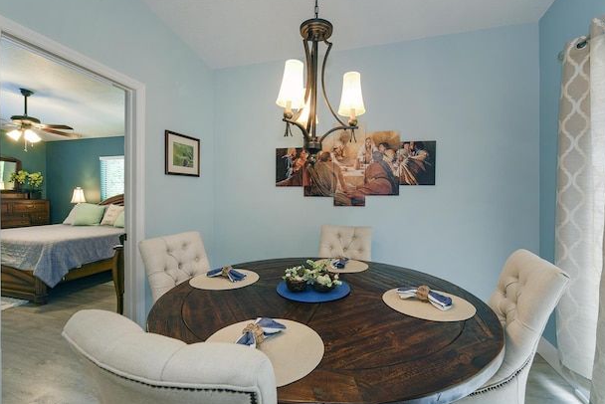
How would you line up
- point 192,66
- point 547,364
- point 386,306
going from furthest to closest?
1. point 192,66
2. point 547,364
3. point 386,306

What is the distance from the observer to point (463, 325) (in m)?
1.05

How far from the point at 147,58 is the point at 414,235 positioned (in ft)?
8.96

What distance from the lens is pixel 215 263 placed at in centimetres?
315

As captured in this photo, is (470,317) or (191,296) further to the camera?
(191,296)

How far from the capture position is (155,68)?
233cm

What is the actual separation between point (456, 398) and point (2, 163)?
26.2 ft

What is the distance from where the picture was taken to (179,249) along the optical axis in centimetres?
181

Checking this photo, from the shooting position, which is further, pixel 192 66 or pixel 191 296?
pixel 192 66

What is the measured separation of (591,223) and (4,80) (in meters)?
5.43

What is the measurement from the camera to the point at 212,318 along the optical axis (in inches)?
42.5

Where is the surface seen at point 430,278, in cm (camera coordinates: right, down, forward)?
(74, 44, 165)

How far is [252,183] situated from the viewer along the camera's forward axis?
3.00 m

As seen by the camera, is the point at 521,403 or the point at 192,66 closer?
the point at 521,403

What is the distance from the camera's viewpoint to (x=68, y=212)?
19.8ft

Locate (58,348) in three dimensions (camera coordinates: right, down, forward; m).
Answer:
(-1.99, 1.20, 2.28)

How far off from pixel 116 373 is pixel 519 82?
3.09 m

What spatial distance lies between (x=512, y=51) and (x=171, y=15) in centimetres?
285

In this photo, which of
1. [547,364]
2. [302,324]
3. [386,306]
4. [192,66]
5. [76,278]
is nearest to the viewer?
[302,324]

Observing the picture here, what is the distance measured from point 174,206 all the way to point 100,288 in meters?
2.27

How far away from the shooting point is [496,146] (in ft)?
7.80

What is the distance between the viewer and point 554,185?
6.88 feet

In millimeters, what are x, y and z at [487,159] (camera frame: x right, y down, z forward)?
(1567, -361, 2397)
